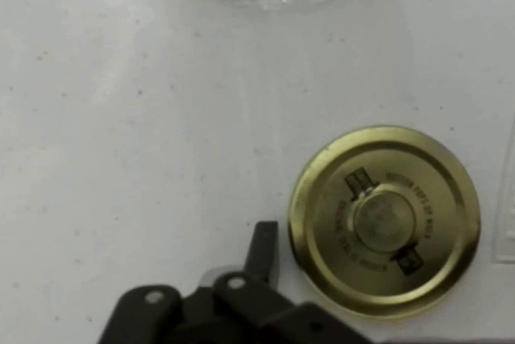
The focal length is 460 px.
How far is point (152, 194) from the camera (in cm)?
15.9
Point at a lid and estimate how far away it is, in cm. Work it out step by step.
Location: (384, 210)
Endpoints: (326, 296), (440, 144)
Span in pixels = sqrt((440 - 326)^2 + (296 - 144)^2) = 190 px
Physical span: about 6.5 cm
Distance from the camera = focal length * physical span / span in pixels = 460 * 6.5 / 190 = 15.7 cm
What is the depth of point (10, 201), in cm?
15.6
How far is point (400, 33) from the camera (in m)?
0.17
